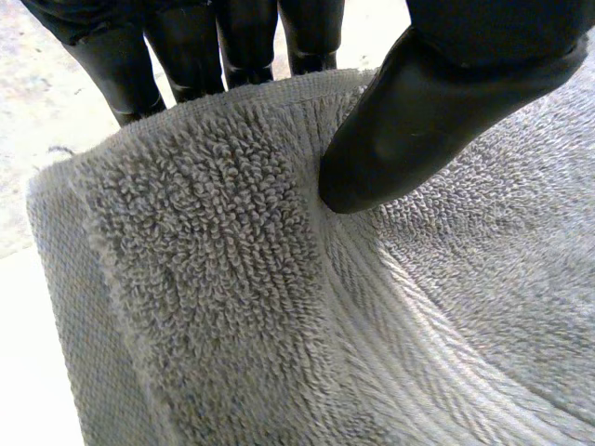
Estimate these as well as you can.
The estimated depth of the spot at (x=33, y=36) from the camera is 16in.
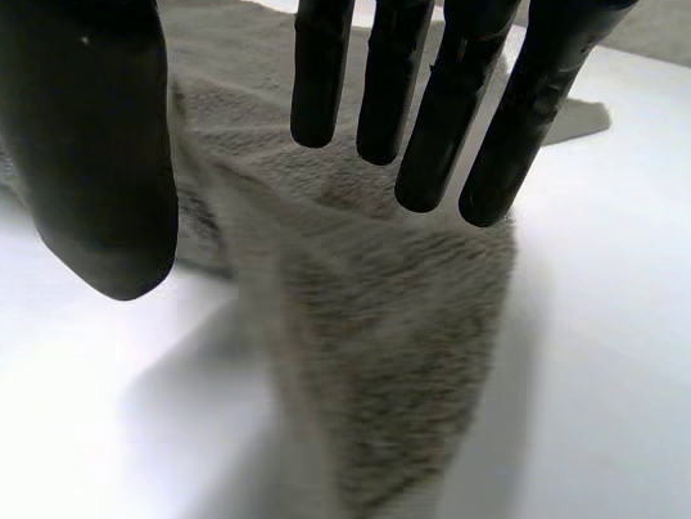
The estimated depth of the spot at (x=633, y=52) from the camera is 23in.
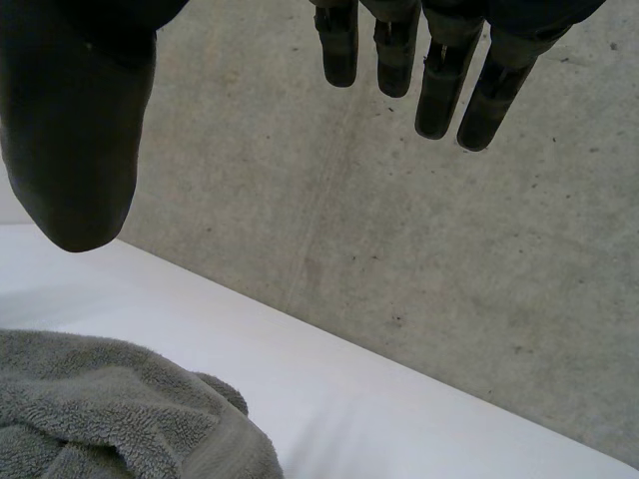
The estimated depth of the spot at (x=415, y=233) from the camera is 27in.
